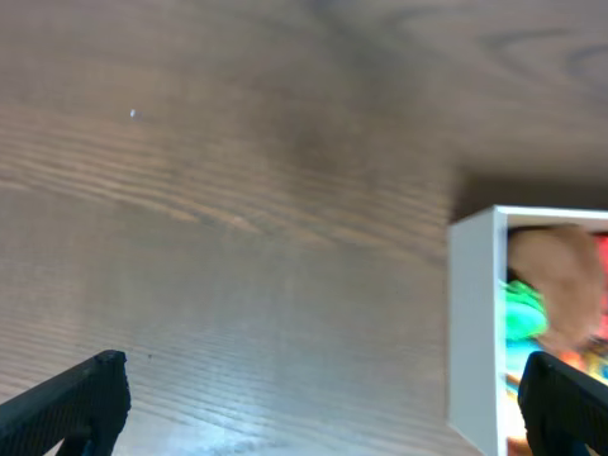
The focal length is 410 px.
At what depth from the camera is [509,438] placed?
31.2 centimetres

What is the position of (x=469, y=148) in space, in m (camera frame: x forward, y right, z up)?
(0.418, 0.171, 0.082)

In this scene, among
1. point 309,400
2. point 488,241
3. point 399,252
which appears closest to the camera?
point 488,241

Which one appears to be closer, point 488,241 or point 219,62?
point 488,241

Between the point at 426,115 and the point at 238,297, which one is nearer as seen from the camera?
the point at 238,297

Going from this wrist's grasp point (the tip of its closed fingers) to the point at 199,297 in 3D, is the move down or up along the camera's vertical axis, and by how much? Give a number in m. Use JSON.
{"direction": "down", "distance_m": 0.030}

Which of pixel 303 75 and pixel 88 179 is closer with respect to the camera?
pixel 88 179

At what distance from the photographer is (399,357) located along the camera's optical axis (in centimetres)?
38.3

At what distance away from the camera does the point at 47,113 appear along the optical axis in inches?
15.98

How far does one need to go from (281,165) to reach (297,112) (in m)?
0.058

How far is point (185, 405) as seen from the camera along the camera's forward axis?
14.54 inches

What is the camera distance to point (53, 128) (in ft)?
1.325

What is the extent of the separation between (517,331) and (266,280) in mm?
219

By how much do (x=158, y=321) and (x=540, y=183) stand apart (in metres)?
0.401

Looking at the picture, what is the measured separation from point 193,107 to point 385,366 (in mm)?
314

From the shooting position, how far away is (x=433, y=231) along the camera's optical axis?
1.323 feet

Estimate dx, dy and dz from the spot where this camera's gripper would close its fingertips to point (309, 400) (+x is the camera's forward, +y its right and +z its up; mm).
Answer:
(279, 3, -124)

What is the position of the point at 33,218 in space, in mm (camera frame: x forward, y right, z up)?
(389, -252, 9)

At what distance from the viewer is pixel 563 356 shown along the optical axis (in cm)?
34.0

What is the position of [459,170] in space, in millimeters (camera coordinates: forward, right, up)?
(414, 158, 59)

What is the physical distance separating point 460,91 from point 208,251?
307 millimetres

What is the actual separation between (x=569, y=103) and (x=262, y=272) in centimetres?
37.3

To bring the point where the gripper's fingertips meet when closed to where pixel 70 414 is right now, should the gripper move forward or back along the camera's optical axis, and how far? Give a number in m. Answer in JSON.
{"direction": "back", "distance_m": 0.018}

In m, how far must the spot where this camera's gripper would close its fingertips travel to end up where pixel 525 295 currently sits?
0.280

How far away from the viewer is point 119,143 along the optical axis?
40.4 cm

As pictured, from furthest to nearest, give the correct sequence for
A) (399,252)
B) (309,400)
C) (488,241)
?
(399,252) → (309,400) → (488,241)

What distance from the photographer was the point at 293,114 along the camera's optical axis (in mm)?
416
